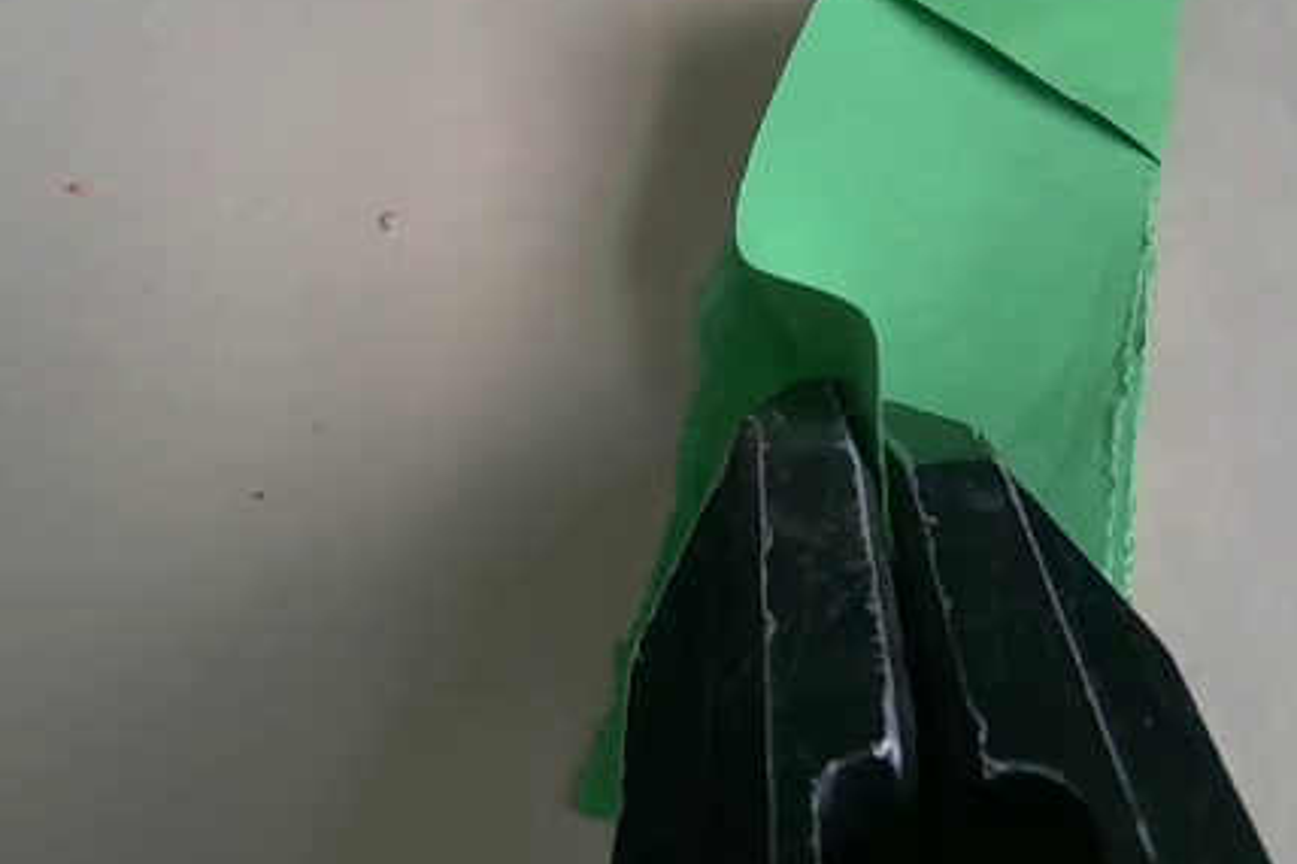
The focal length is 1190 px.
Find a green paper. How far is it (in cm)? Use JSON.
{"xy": [943, 231], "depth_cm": 12.0}
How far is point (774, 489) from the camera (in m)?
0.07
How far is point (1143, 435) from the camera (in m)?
0.11
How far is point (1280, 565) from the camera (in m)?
0.11
